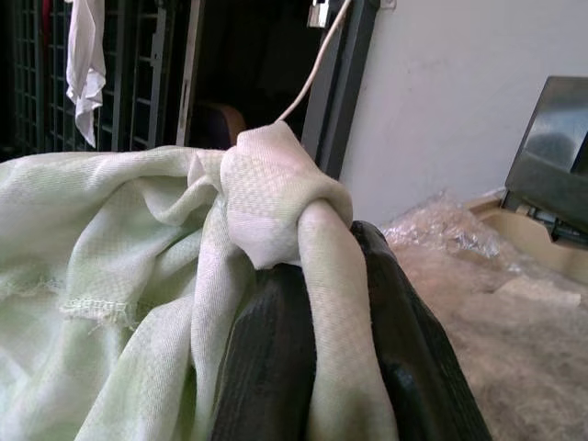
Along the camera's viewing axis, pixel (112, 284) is 10 cm out.
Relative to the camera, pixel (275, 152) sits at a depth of 7 cm.
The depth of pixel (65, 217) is 10 cm.
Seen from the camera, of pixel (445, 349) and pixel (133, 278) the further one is pixel (133, 278).
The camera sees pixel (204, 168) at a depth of 9 cm.
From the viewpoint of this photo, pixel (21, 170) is 10 cm away.
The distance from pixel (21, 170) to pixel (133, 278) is 4 cm.
